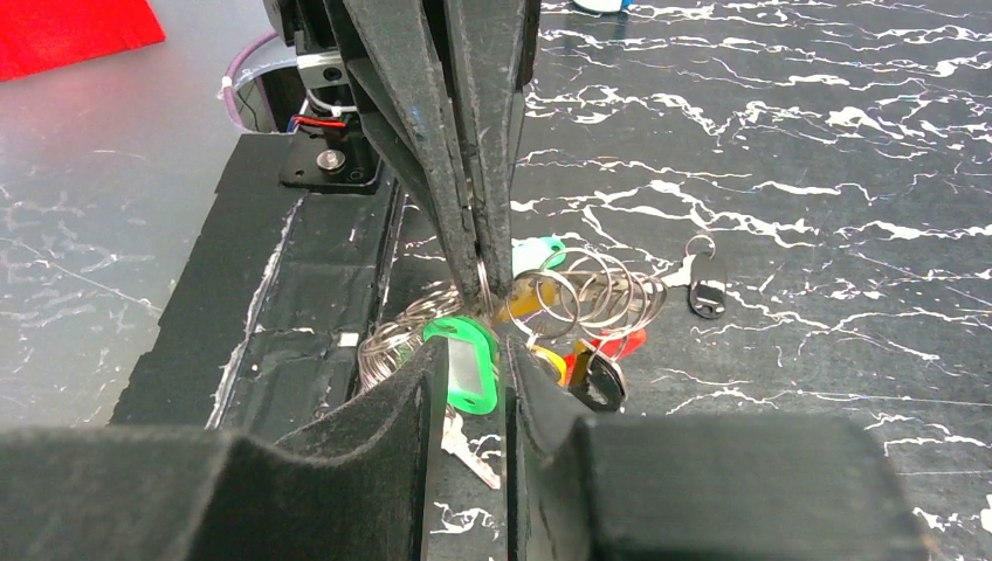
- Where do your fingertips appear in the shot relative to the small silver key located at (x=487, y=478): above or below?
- above
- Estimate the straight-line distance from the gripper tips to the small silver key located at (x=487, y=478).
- ~12.5cm
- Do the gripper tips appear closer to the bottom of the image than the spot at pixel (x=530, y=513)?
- no
